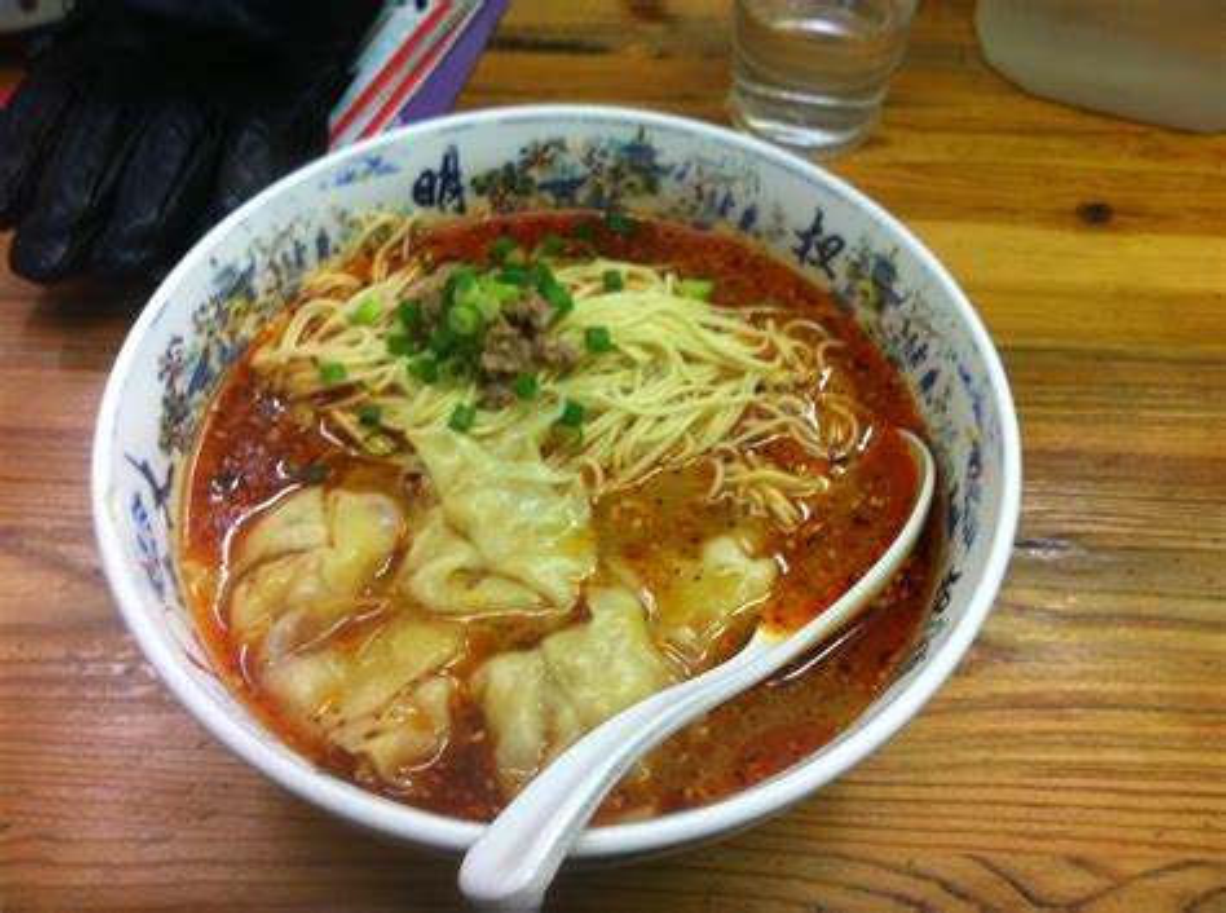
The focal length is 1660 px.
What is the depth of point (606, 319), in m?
0.461
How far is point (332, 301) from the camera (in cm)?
46.2
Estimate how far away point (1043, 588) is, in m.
0.439
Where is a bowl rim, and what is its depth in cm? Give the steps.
Pixel: (611, 834)
Endpoints: (107, 562), (1015, 515)
Size in the image = √((1015 - 107)² + (562 - 515)²) = 909 px
Physical size ≈ 18.1 cm
Depth = focal length × physical size / size in the image = 1660 × 18.1 / 909 = 33.1 cm
